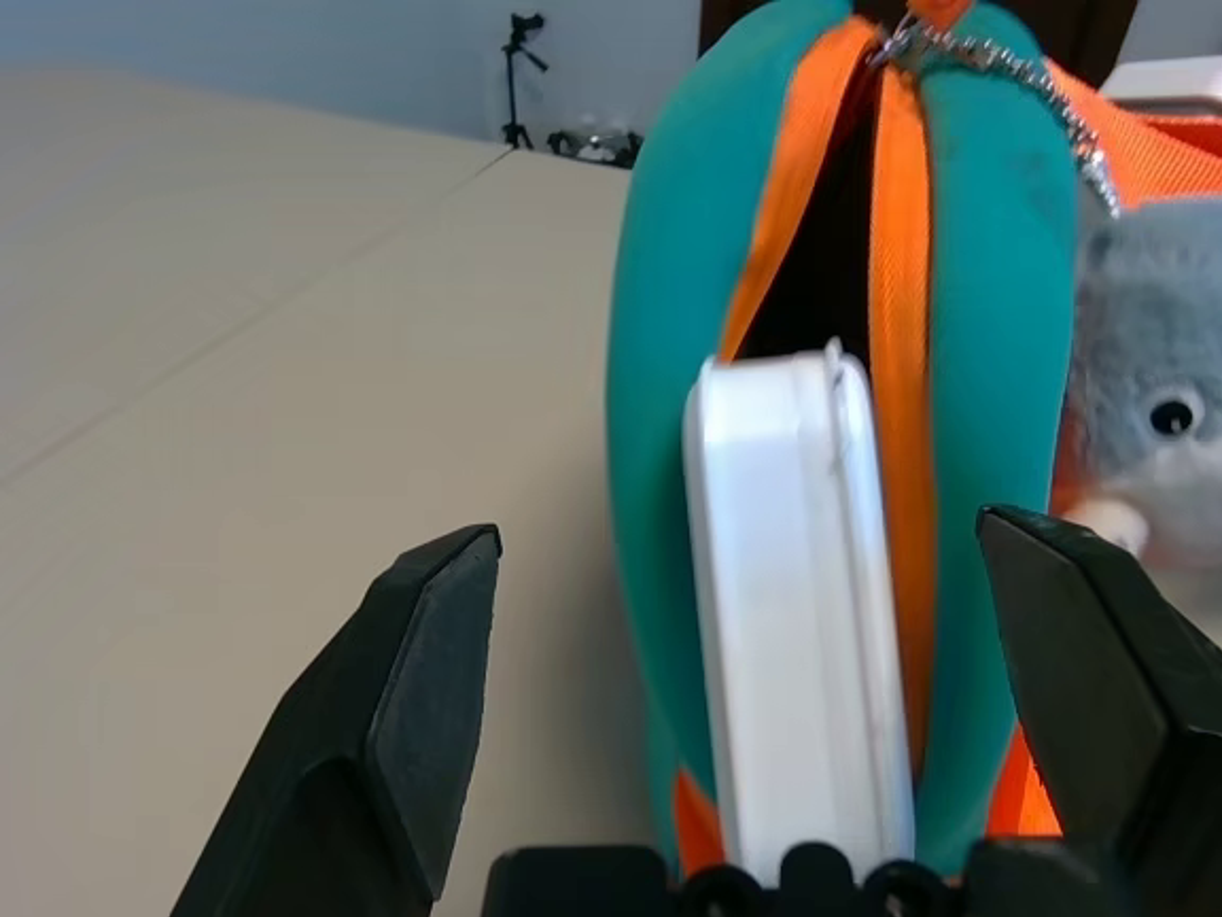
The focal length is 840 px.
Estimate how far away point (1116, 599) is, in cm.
8.8
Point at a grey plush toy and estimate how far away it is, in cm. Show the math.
Location: (1214, 366)
Endpoints: (1211, 200), (1211, 565)
Apparent size = 565 − 200 = 365 px
Physical size ≈ 6.6 cm
Distance = focal length × physical size / apparent size = 840 × 6.6 / 365 = 15.2 cm
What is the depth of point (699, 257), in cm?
16.3
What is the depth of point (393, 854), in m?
0.08
